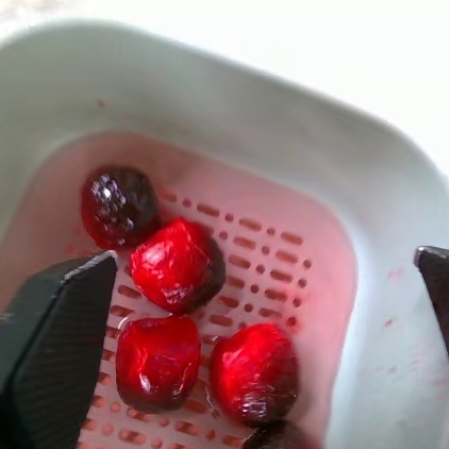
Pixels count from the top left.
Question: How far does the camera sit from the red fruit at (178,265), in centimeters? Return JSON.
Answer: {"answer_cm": 13.1}

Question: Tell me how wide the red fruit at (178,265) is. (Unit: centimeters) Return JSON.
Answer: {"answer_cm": 2.8}

